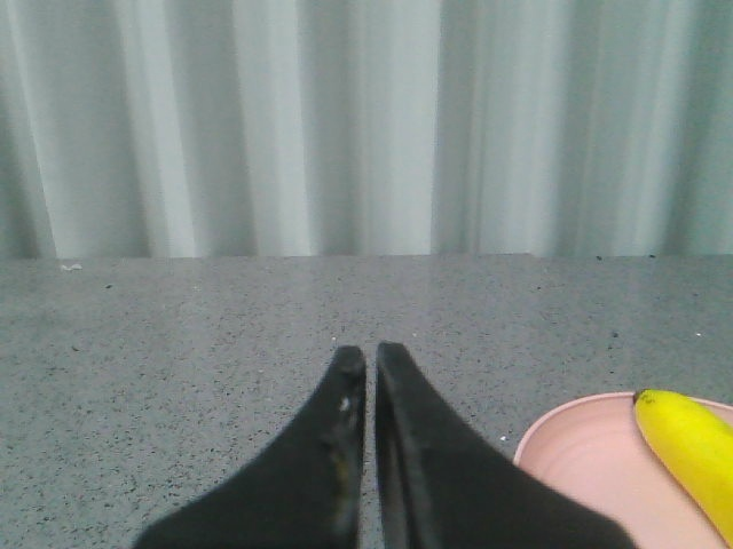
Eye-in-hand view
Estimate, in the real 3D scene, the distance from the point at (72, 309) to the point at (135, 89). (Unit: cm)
24.7 cm
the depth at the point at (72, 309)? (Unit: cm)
55.2 cm
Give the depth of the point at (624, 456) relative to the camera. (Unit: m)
0.357 m
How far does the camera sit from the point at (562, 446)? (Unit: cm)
35.2 cm
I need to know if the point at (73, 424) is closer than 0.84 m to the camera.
yep
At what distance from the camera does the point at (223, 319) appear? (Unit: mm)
535 mm
